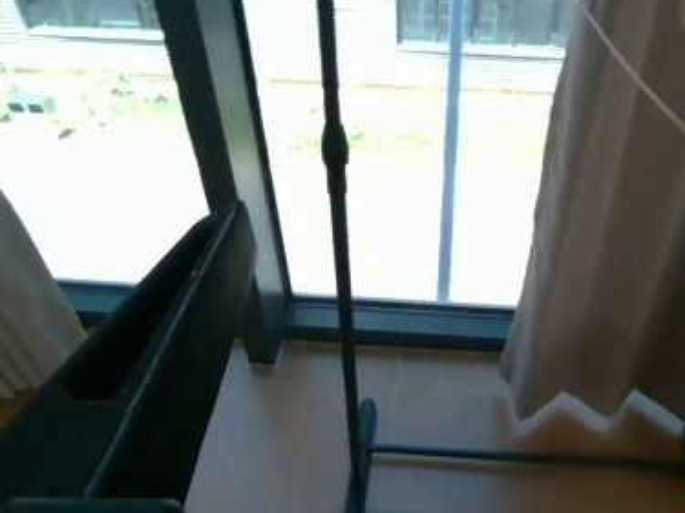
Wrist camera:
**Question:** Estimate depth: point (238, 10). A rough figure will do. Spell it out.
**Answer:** one hundred twelve centimetres

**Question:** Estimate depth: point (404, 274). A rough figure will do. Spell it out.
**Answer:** one hundred fifty-four centimetres

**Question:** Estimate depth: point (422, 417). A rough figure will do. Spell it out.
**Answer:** one hundred forty-three centimetres

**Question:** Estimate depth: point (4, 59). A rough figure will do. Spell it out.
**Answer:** one hundred twenty-eight centimetres

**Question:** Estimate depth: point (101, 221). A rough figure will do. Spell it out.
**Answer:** one hundred fifty-seven centimetres

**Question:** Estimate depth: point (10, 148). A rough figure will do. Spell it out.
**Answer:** one hundred forty-five centimetres

